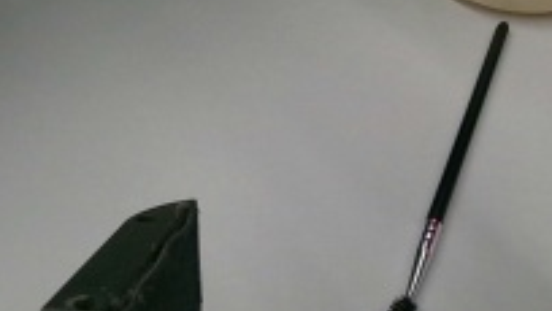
1. Ranking pixel (x=36, y=128) and the thin black spoolie brush @ (x=437, y=201) by distance from the camera, which comes out farther?
A: pixel (x=36, y=128)
B: the thin black spoolie brush @ (x=437, y=201)
A: pixel (x=36, y=128)
2. Check whether the distance from the camera to pixel (x=261, y=125) exceeds 0.4 m.
A: Yes
B: No
B: No
3. What's the length of the vector from pixel (x=36, y=128) to pixel (x=261, y=125)?
A: 0.030 m
B: 0.160 m
C: 0.091 m
D: 0.052 m
C: 0.091 m
4. What's the camera's distance to pixel (x=169, y=106)?
A: 0.245 m
B: 0.139 m
A: 0.245 m
5. How far is the thin black spoolie brush @ (x=437, y=201) to pixel (x=152, y=104)?
A: 0.065 m
B: 0.122 m
B: 0.122 m
